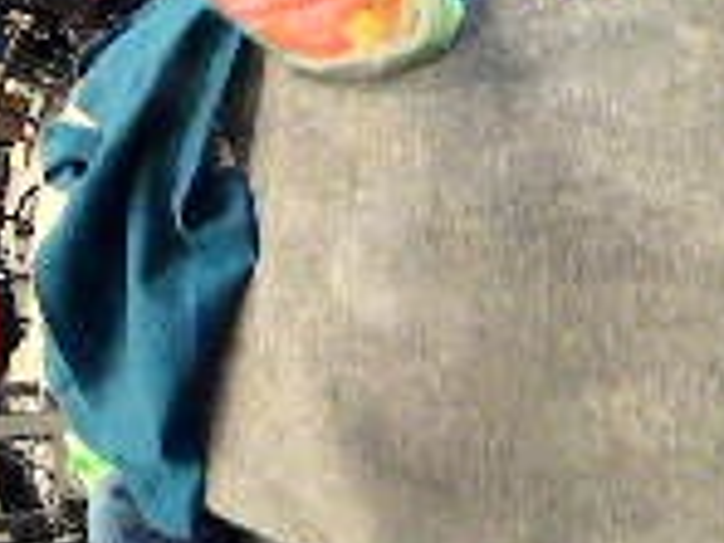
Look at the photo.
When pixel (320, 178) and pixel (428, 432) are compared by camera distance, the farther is pixel (320, 178).
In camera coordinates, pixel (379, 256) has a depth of 0.143 m.
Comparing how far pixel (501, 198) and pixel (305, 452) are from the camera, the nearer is pixel (501, 198).
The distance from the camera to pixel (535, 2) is 0.124 m.
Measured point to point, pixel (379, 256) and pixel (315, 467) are 0.092 m apart.
